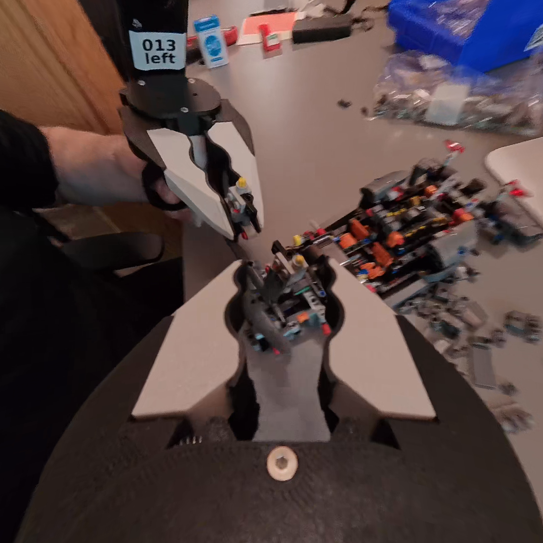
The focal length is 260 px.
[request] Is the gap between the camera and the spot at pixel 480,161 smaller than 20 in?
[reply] Yes.
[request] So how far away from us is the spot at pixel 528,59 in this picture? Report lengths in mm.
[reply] Approximately 412 mm.
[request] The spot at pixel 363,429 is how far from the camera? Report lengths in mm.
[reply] It's 61 mm away.
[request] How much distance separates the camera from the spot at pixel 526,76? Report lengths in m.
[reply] Roughly 0.342 m from the viewpoint.
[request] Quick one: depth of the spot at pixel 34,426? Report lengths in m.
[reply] Looks like 0.203 m.
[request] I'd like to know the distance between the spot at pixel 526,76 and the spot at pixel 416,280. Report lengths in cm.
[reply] I get 35.2 cm.
